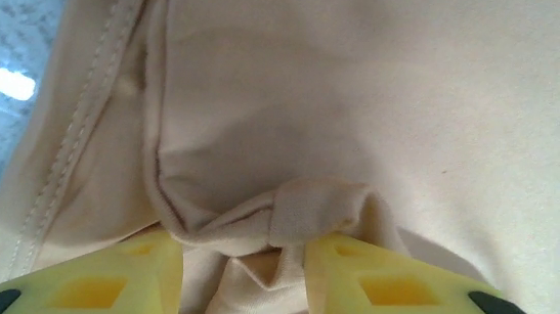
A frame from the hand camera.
gripper translation to the tan-orange shirt at x=335, y=9 (mm) = right: 19, up: 53, forward: 16
